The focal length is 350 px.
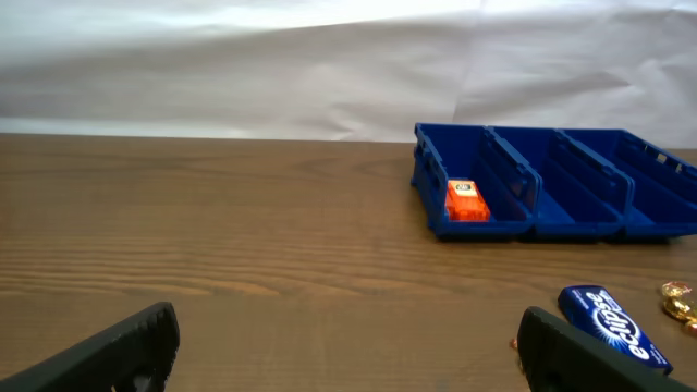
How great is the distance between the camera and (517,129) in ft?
1.608

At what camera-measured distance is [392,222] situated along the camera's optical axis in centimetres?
42.9

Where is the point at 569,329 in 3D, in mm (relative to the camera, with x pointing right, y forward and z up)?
(51, 78, -30)

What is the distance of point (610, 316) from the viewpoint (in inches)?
10.95

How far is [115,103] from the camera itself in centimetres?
58.6

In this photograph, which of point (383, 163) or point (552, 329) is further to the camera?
point (383, 163)

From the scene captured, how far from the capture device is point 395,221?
16.88 inches

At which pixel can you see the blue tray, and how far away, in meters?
(576,227), 0.378 meters

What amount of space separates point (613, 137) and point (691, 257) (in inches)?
6.87

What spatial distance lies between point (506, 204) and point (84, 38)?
0.646 meters

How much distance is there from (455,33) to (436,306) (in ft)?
1.378

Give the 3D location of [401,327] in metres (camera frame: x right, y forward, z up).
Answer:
(0.052, 0.300, -0.111)

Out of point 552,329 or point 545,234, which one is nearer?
point 552,329

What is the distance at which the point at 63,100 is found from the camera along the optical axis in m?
0.581

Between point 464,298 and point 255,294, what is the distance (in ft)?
0.637

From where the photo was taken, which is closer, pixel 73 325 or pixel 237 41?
pixel 73 325

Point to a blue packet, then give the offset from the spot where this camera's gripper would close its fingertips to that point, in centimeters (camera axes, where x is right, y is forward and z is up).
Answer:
[613, 326], offset (21.1, 17.4, -6.4)

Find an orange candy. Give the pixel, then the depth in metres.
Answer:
[464, 201], 0.401 metres

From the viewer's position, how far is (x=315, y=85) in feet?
1.889

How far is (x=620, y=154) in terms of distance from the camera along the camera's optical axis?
470 millimetres
